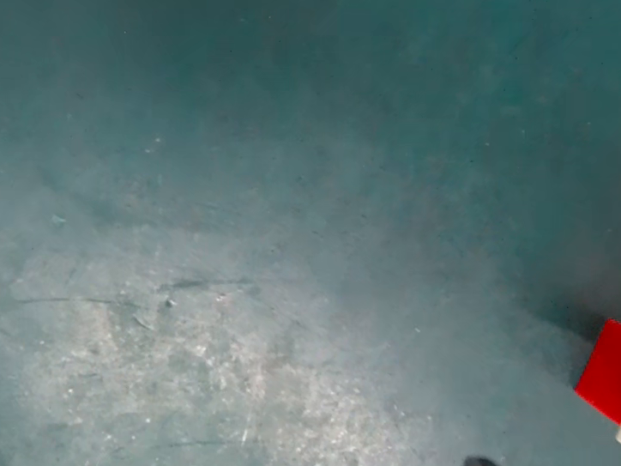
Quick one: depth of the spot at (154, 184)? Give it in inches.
7.8 in
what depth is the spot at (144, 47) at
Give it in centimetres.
18.6 cm
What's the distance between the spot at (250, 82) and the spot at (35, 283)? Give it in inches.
4.0 in
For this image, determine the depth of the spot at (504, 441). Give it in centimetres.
25.6 cm
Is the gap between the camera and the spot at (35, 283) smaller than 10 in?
Yes
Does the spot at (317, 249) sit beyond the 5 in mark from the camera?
Yes
